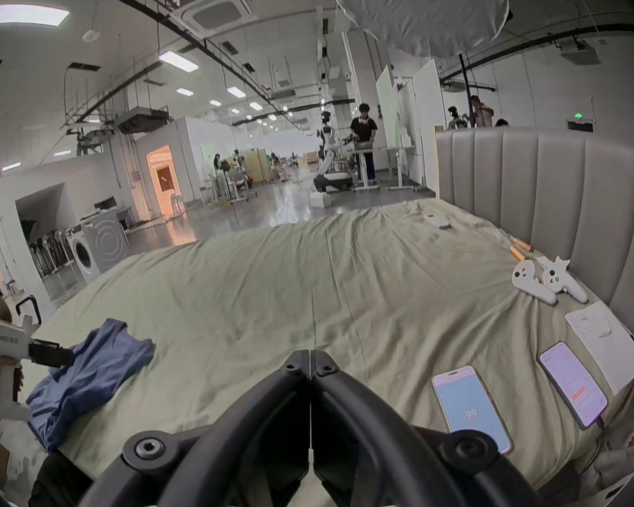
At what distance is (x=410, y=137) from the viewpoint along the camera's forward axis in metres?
3.394

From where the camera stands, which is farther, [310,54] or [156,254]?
[310,54]

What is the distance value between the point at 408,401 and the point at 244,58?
8993mm

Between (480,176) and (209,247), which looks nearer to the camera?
(480,176)

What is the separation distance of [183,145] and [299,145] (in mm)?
3730

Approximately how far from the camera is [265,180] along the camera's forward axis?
7071 mm

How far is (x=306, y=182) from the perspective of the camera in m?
6.131

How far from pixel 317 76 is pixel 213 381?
8.585 m

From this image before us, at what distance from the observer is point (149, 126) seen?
17.227ft

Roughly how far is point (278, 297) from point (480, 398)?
18.14 inches

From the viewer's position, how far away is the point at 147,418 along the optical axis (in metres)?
0.251

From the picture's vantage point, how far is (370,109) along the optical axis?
16.510ft

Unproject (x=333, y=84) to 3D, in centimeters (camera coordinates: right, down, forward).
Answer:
(57.2, -543.4, 616.9)

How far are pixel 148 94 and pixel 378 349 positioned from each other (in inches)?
340.27

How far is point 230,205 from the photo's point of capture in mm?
5320

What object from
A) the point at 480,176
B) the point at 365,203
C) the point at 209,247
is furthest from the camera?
the point at 365,203

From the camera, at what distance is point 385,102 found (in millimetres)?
3597

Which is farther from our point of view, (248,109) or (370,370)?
(248,109)

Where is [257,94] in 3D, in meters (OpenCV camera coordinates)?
(-1.963, -5.342, 6.414)

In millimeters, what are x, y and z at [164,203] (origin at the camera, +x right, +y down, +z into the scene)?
(-4963, -1649, 6395)

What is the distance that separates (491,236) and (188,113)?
857.1 cm

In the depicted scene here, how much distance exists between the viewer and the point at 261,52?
5.513m

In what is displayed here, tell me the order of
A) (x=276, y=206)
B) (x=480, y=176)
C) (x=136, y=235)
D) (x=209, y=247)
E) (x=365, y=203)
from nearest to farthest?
(x=480, y=176), (x=209, y=247), (x=365, y=203), (x=276, y=206), (x=136, y=235)
